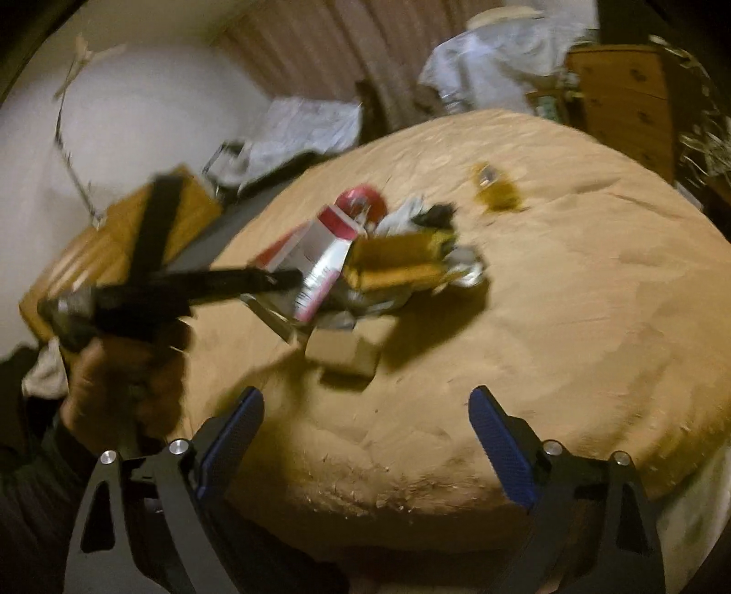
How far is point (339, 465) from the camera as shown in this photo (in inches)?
7.35

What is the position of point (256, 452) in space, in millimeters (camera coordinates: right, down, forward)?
(-100, 130, 219)

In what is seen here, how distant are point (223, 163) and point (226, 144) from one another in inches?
7.78

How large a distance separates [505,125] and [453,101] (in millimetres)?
1383

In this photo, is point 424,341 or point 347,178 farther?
point 347,178

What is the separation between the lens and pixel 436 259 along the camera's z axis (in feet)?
0.660

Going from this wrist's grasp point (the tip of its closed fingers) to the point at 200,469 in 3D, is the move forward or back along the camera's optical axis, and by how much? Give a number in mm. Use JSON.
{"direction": "back", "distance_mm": 68}

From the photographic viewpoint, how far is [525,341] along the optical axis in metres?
0.180

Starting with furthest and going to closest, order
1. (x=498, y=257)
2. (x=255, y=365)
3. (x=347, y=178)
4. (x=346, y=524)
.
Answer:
(x=347, y=178), (x=255, y=365), (x=498, y=257), (x=346, y=524)

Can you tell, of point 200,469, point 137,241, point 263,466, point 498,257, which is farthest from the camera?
point 498,257

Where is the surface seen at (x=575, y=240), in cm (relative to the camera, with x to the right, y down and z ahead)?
(20.7, -6.8, 21.4)

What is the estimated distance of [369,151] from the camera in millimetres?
1066

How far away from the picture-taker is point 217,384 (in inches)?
12.36

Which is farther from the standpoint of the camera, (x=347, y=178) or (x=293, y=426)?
(x=347, y=178)

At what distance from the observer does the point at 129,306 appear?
0.121 m

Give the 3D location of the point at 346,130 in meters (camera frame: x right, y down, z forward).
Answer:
(-0.147, -1.366, 1.830)

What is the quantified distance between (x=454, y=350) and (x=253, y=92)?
311.5 cm

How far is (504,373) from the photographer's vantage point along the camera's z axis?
6.83 inches

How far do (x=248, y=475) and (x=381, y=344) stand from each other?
0.576ft

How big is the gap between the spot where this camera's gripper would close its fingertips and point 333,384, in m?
0.116

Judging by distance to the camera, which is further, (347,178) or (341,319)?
(347,178)

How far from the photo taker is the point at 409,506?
153 millimetres

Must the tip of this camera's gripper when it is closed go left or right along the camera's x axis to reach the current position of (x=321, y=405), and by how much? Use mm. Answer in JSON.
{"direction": "left", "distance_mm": 39}

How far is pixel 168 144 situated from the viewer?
1384 millimetres

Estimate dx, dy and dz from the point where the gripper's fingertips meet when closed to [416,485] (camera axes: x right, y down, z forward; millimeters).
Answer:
(32, 78, 27)

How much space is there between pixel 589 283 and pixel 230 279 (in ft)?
0.880

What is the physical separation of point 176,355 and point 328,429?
130 millimetres
